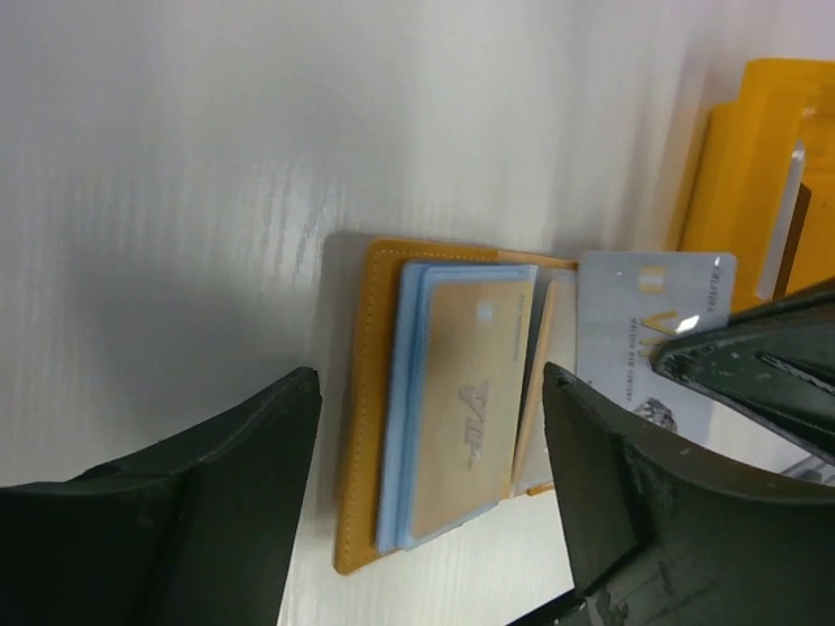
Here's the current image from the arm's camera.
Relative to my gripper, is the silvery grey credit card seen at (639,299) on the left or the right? Right.
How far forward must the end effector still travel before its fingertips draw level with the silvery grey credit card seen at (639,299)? About 0.051 m.
